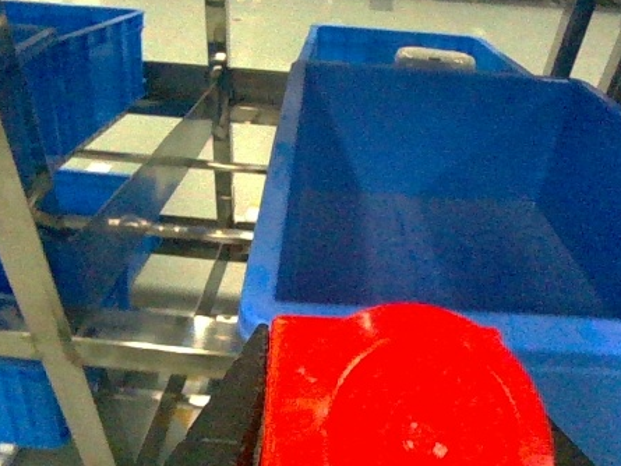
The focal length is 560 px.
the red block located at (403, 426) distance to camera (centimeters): 6.4
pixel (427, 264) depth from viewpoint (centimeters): 61.7
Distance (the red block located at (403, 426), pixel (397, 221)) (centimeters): 63.2
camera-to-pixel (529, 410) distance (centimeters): 6.4
